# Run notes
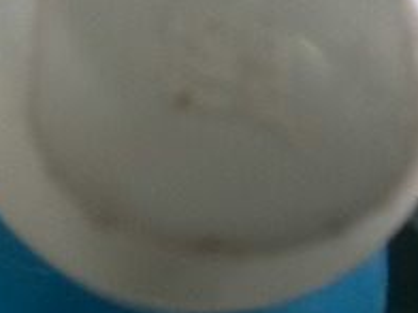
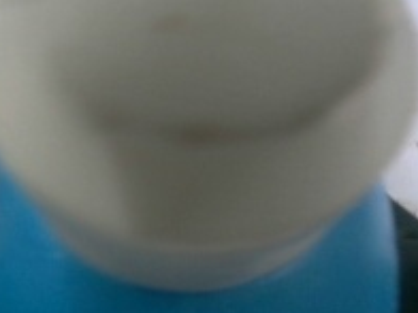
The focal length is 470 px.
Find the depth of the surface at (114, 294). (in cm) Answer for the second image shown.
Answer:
6.2 centimetres
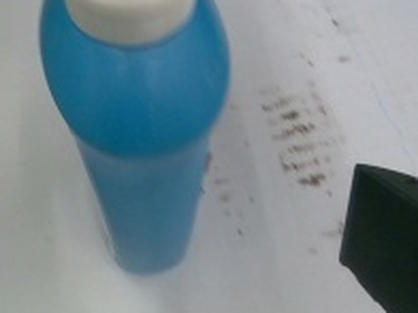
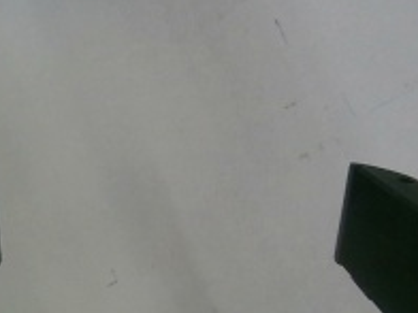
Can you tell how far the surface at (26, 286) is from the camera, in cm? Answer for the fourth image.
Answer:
22.0 centimetres
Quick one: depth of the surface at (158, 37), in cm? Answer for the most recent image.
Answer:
24.3 centimetres
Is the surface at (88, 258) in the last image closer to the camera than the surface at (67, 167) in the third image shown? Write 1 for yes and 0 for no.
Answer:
1
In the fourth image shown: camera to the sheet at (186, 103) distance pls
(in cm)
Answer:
24.2 centimetres
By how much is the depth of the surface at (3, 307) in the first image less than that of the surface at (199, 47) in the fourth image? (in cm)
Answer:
18.2 centimetres
